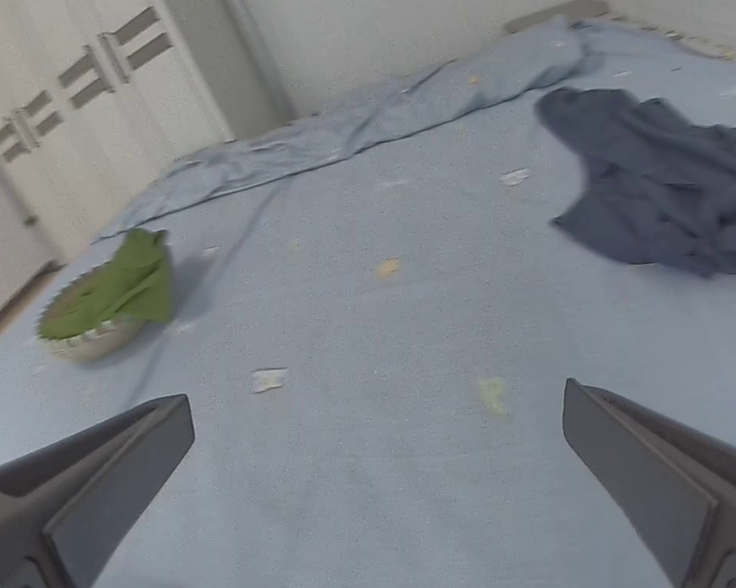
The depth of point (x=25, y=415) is 57.2cm.
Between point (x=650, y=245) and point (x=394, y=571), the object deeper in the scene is point (x=650, y=245).
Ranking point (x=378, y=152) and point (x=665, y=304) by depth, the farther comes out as point (x=378, y=152).
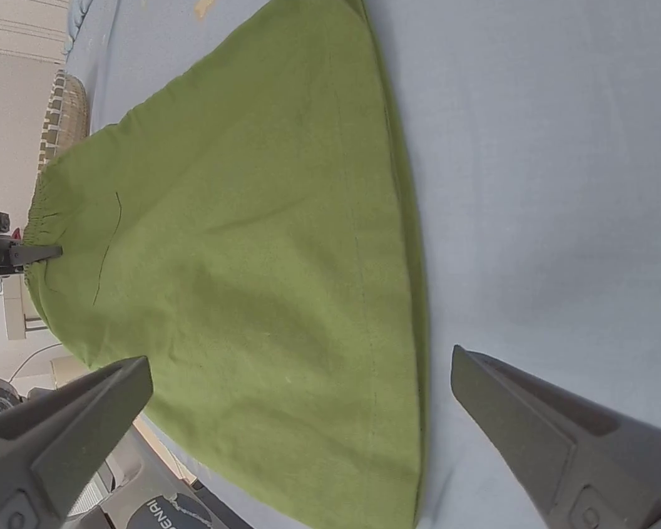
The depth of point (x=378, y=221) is 12.7cm.
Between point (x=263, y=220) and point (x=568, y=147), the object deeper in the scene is point (x=263, y=220).
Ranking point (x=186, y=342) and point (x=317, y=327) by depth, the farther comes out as point (x=186, y=342).
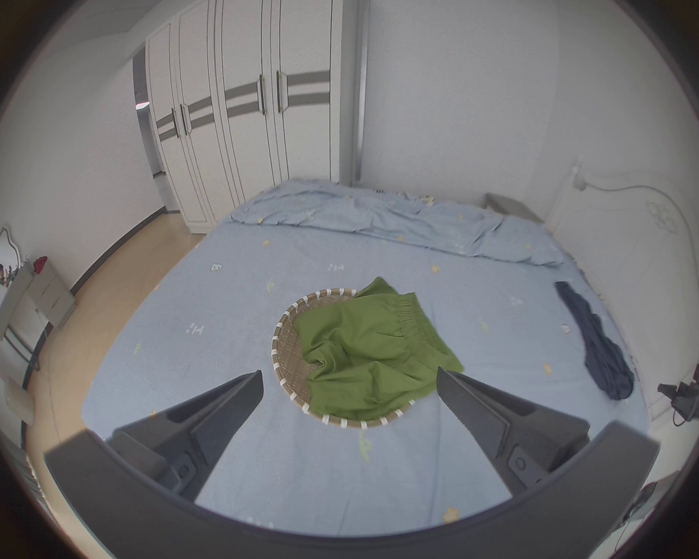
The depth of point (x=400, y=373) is 27.7cm.
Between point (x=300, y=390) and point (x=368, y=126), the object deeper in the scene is point (x=368, y=126).
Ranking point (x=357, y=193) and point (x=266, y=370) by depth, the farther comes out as point (x=357, y=193).
